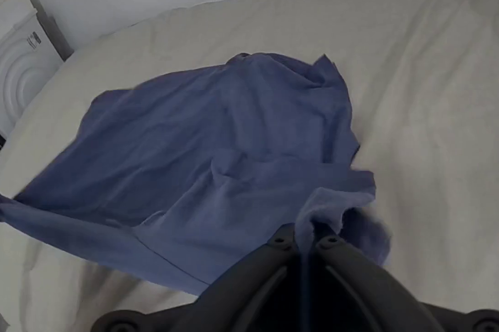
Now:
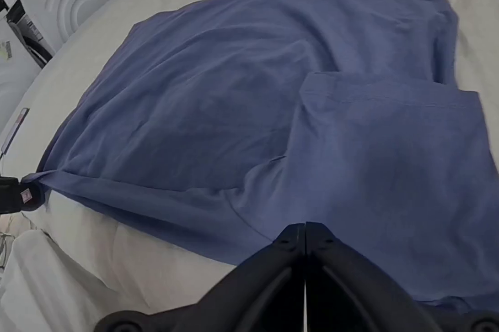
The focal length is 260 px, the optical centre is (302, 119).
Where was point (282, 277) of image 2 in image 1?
on the gripper
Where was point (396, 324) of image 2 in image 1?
on the gripper
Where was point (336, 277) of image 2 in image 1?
on the gripper
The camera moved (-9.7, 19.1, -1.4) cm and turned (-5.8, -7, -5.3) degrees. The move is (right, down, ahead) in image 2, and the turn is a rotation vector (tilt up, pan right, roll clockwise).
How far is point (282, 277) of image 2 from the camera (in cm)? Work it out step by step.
Same point in image 1: it moves with the camera, so can't triangulate
Depth by eye ≈ 7.2 cm
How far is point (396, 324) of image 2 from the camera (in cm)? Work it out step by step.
Same point in image 1: it moves with the camera, so can't triangulate
Depth by eye ≈ 4.7 cm
